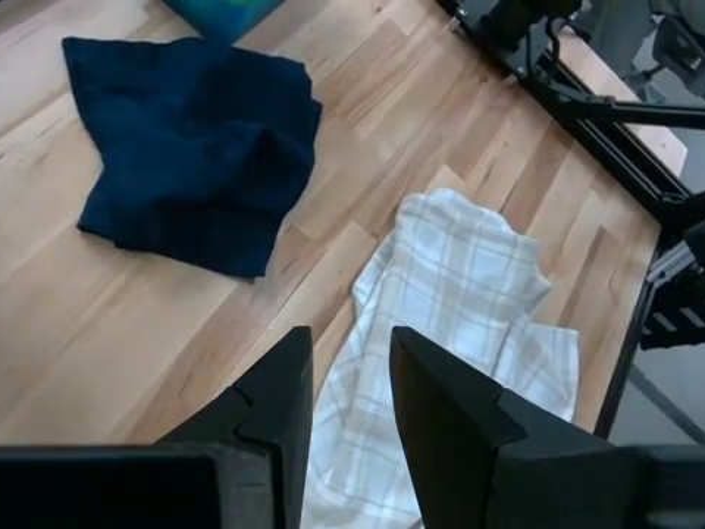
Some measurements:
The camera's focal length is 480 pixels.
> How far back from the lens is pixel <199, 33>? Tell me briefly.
The distance from the camera to pixel <199, 33> is 47.3 centimeters.
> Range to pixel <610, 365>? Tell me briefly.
The distance between the lens and pixel <610, 365> is 59.0 centimeters.
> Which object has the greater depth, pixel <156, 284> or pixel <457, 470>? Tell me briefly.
From the camera's viewpoint, the farther of pixel <156, 284> and pixel <457, 470> is pixel <156, 284>.
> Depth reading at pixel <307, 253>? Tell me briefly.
In this image, the depth of pixel <307, 253> is roughly 45.7 centimeters.
